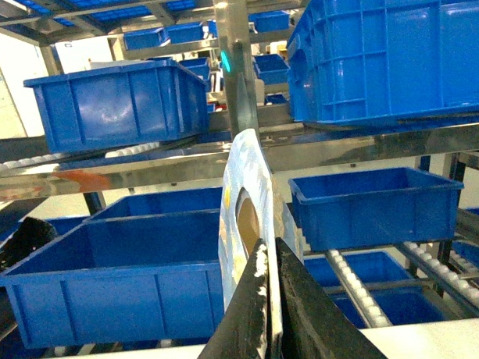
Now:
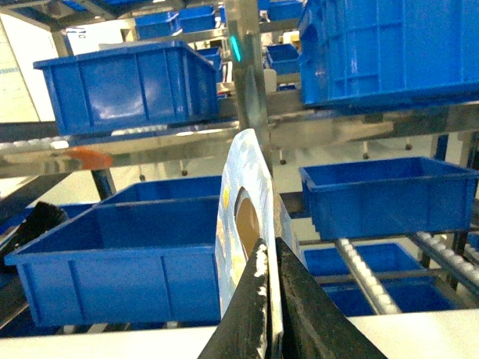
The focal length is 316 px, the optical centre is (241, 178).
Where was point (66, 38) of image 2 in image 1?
[55, 53]
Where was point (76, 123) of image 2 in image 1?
[67, 140]
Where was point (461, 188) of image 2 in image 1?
[445, 198]
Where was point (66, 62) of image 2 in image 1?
[58, 81]
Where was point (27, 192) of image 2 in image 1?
[15, 209]
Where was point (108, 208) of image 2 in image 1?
[98, 224]
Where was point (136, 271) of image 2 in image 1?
[129, 289]
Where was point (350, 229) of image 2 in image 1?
[339, 240]
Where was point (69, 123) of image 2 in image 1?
[59, 140]
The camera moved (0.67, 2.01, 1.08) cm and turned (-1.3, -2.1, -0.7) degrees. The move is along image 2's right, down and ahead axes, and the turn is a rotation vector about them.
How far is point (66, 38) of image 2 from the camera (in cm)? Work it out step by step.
In image 1: (55, 53)
Lens distortion: small
With the camera's turn undone = (55, 53) rotated by (1.3, 2.1, 0.7) degrees = (70, 45)
Shift in y = 45 − 38 = 7 px, too small to triangulate
Estimated depth ≈ 102.9 cm
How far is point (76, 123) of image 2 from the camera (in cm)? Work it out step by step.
In image 1: (67, 140)
Lens distortion: small
With the camera's turn undone = (67, 140) rotated by (1.3, 2.1, 0.7) degrees = (82, 131)
Shift in y = 131 − 123 = 8 px, too small to triangulate
Estimated depth ≈ 73.2 cm
